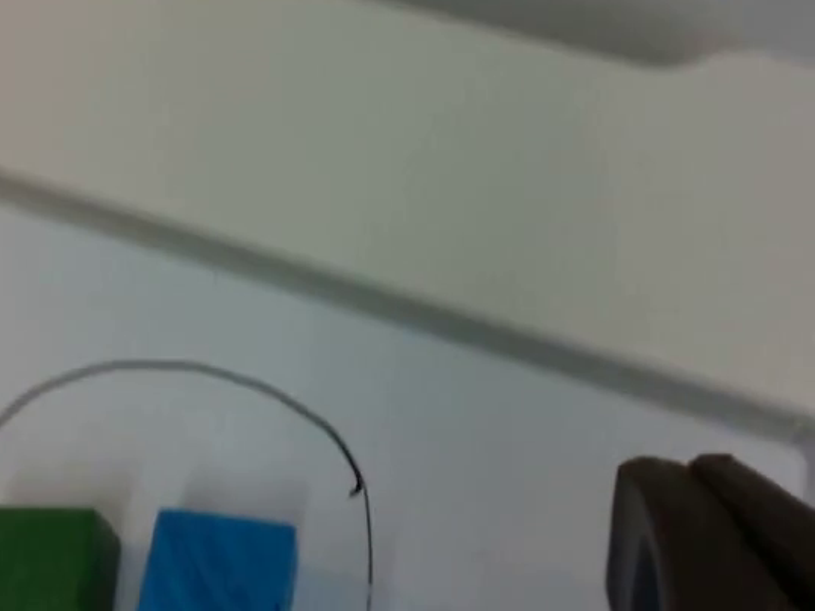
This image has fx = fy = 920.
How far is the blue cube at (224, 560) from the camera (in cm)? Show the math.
True size ≈ 5.1 cm
Endpoints: (147, 560), (296, 560)
Size in the image = 296 - 147 = 149 px
Distance from the camera = focal length * true size / size in the image = 920 * 5.1 / 149 = 31.5 cm
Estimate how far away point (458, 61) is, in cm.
49.8
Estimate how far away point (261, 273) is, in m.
0.43
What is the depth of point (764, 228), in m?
0.45
